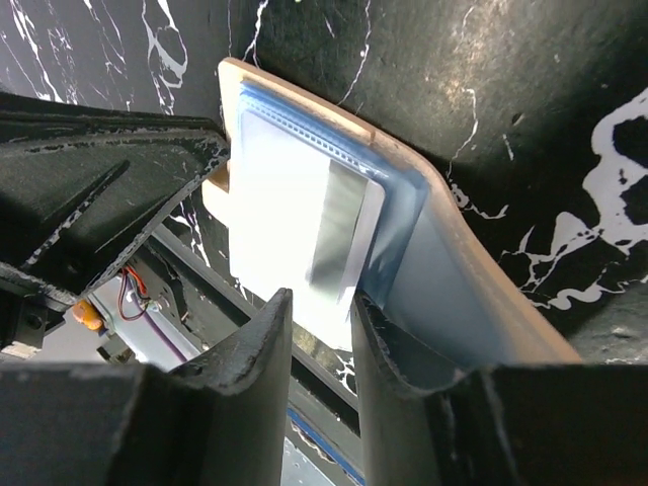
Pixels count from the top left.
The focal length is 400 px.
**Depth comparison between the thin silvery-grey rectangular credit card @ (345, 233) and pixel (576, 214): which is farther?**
The thin silvery-grey rectangular credit card @ (345, 233) sits farther back.

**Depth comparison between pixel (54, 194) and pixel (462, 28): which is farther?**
Pixel (54, 194) sits farther back.

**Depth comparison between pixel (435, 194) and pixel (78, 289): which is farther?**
Pixel (78, 289) sits farther back.

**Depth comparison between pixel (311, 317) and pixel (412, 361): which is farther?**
Pixel (311, 317) sits farther back.

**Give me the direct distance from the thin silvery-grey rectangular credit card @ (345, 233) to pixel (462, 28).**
~6.3 centimeters

